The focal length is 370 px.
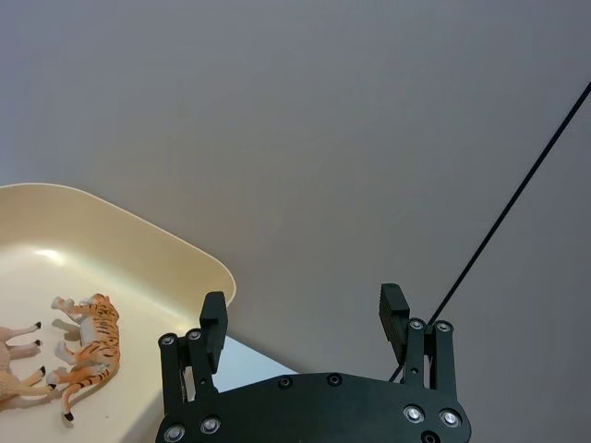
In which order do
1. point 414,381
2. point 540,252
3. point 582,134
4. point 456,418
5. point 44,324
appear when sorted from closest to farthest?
point 456,418 < point 414,381 < point 582,134 < point 540,252 < point 44,324

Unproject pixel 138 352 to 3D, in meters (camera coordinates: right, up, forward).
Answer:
(-0.141, -0.120, 0.332)

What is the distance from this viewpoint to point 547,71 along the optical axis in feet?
0.806

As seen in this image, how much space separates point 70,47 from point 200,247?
0.225 meters

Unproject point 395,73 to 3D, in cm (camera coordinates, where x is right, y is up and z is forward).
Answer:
(7.7, 11.1, 27.1)

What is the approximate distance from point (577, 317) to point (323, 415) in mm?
287

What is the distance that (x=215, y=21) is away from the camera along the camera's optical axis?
0.294 metres

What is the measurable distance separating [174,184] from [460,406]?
0.314 m

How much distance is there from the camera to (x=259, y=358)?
379 mm

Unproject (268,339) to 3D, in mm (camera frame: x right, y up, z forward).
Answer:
(-26, -125, 387)

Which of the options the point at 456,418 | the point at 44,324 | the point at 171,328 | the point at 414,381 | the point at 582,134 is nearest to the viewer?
the point at 456,418

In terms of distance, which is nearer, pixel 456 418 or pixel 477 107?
pixel 456 418

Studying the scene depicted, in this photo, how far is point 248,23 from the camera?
11.31 inches

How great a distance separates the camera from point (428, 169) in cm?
28.5

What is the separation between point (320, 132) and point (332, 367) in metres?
0.238

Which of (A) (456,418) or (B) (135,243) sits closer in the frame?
(A) (456,418)

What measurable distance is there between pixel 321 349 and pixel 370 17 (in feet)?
0.987

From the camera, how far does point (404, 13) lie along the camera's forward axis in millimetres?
258

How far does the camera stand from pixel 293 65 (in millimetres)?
289

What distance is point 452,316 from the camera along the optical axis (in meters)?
0.318

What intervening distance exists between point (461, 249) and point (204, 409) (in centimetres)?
25.5

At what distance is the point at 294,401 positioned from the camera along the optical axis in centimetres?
10.7
